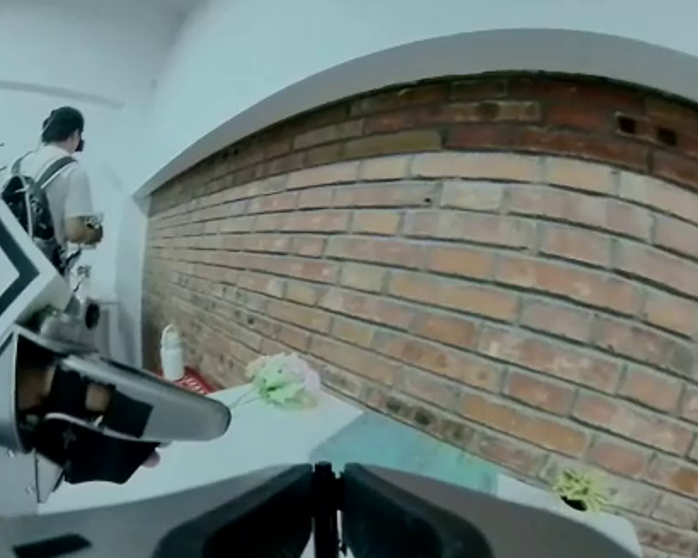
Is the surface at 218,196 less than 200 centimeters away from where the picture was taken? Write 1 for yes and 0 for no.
1

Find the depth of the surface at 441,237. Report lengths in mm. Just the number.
462

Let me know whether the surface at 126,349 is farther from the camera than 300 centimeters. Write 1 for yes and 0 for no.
0

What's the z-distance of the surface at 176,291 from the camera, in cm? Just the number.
113.5

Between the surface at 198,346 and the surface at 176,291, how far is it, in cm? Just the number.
36.7

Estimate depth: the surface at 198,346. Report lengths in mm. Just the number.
955

